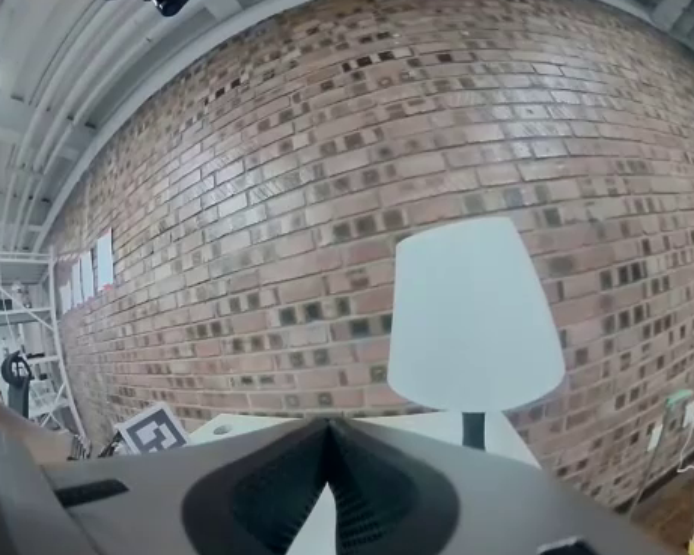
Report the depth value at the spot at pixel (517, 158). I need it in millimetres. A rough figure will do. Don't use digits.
four hundred seventy millimetres
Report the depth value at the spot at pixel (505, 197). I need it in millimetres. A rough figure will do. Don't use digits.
four hundred seventy-five millimetres
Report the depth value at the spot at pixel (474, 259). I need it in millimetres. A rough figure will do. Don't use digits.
two hundred two millimetres
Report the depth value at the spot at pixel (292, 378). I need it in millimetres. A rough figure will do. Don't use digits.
five hundred sixty millimetres
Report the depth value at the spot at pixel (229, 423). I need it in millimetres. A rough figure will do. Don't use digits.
five hundred twenty-six millimetres
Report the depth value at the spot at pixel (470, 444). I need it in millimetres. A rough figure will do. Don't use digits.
two hundred forty millimetres
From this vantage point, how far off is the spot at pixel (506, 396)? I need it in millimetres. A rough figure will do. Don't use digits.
one hundred fifty-one millimetres
